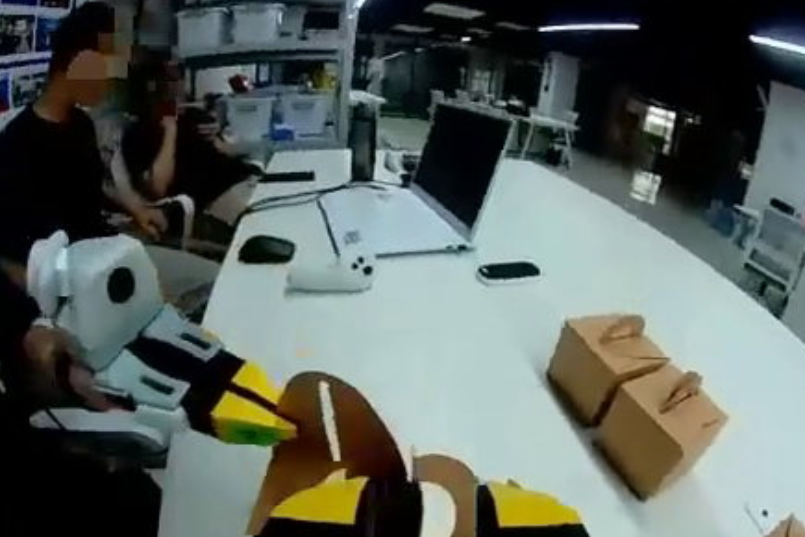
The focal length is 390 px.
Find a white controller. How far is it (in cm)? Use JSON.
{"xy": [350, 274], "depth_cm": 56.1}
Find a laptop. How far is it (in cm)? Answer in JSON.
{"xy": [433, 215], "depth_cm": 85.1}
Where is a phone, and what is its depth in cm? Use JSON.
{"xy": [507, 271], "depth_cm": 66.7}
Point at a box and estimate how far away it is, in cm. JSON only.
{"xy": [659, 423], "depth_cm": 29.1}
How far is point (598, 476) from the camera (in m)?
0.334
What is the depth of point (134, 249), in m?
0.189
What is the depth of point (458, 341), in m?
0.503
